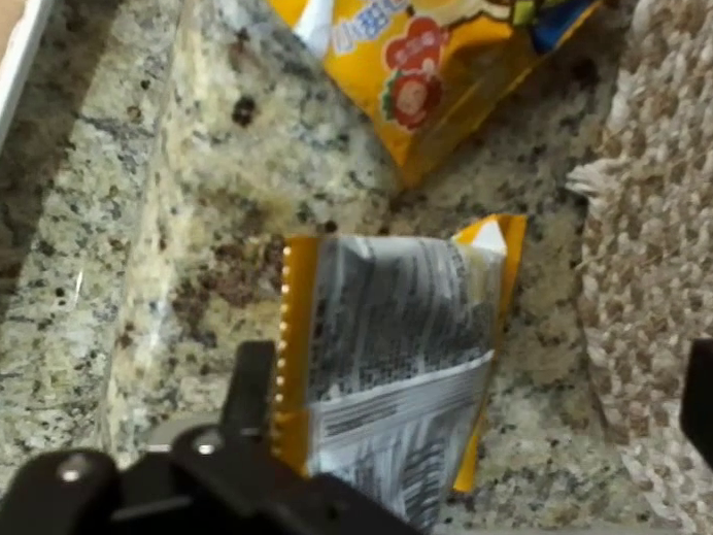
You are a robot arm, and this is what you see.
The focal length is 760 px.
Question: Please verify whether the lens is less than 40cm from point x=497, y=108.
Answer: yes

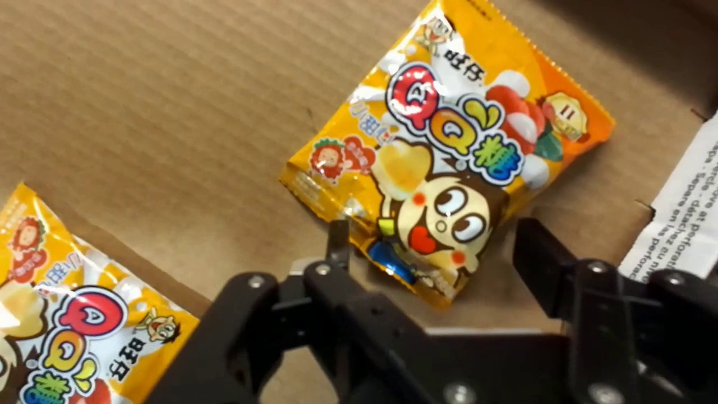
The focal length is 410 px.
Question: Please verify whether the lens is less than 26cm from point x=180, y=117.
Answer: yes

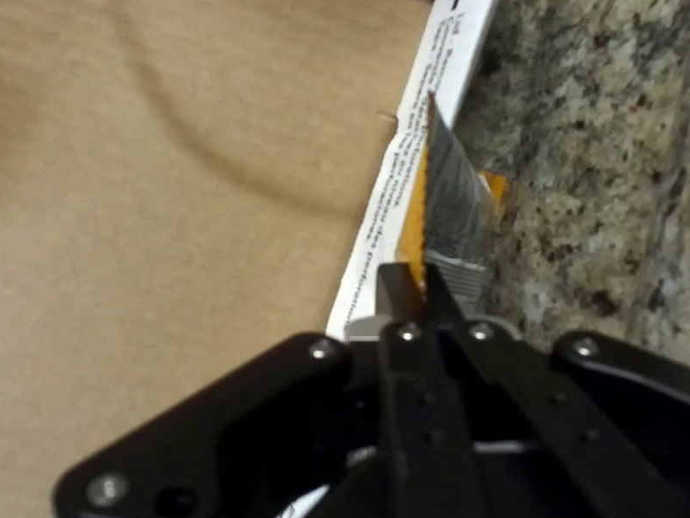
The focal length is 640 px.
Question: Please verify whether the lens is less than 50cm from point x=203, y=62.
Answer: yes

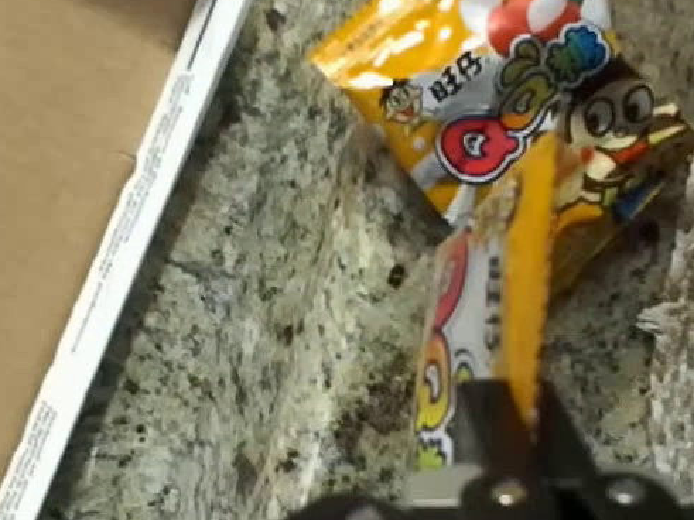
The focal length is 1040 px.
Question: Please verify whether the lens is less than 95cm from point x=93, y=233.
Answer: yes

